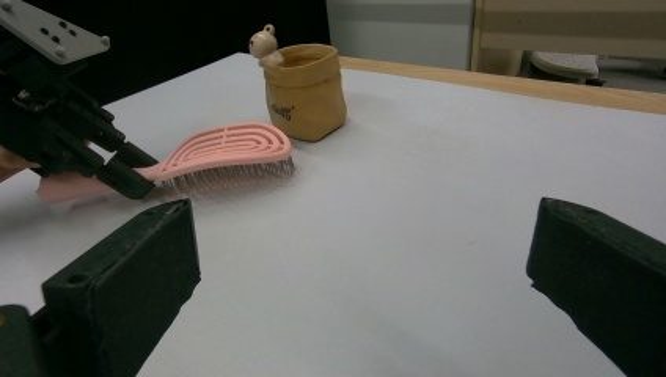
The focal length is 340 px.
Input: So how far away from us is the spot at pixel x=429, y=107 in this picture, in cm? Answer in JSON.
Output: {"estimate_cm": 37}
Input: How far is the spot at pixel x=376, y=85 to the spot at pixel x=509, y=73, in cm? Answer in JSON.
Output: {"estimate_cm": 163}
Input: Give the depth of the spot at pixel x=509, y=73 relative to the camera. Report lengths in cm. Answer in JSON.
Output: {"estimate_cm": 175}
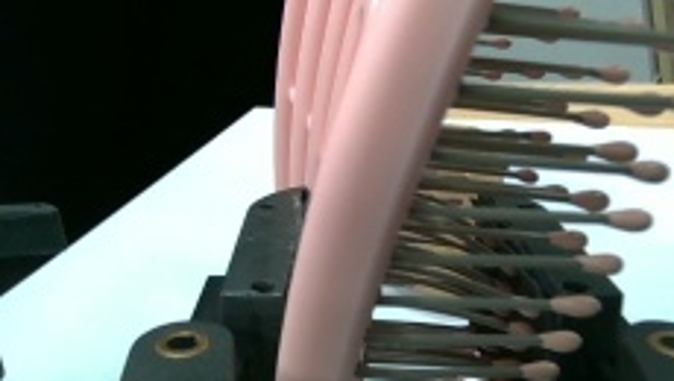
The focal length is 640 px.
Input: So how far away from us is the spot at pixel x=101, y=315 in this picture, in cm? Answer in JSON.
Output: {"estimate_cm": 48}
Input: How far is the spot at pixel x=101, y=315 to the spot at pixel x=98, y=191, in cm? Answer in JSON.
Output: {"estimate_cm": 110}
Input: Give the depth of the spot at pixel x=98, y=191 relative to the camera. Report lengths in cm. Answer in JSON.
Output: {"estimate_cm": 151}
